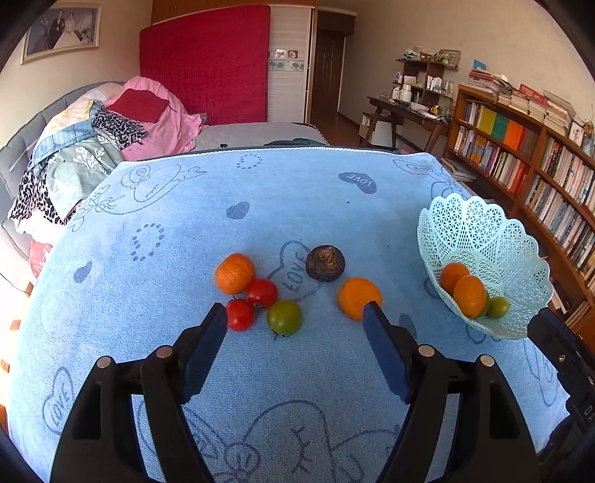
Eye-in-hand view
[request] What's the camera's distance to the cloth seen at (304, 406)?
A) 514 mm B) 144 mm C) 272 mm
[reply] B
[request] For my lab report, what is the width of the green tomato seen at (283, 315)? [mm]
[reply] 29 mm
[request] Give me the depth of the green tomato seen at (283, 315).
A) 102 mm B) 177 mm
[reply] B
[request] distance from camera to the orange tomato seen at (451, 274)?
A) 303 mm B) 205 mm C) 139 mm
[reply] B
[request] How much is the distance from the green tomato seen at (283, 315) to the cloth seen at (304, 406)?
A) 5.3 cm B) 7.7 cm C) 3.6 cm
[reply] B
